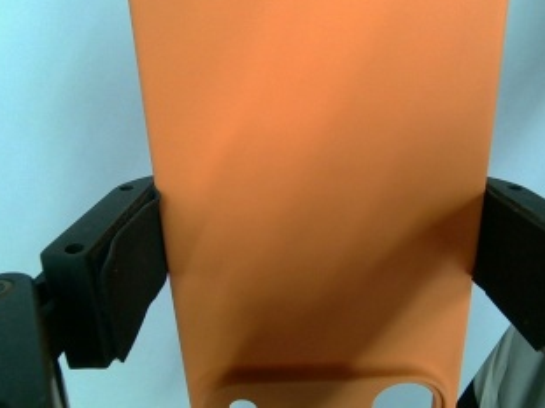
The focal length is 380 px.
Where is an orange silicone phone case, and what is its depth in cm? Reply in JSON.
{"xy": [319, 88], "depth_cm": 7.4}
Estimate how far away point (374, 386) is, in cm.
9.4
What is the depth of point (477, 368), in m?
0.202
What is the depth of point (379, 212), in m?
0.082
